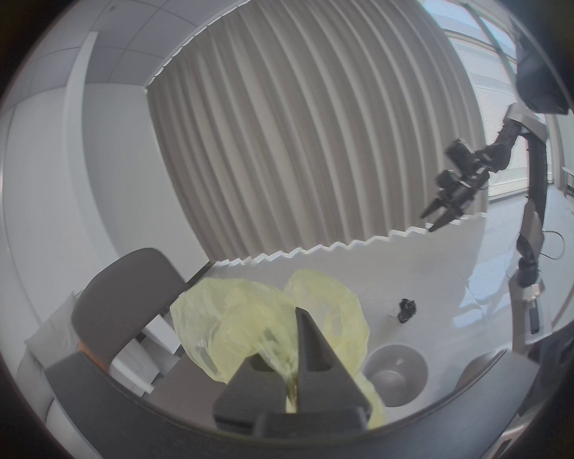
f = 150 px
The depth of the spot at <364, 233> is 138 cm.
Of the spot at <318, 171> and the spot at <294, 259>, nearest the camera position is the spot at <318, 171>.
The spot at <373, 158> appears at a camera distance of 108 cm.
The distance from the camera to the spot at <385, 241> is 126 cm.
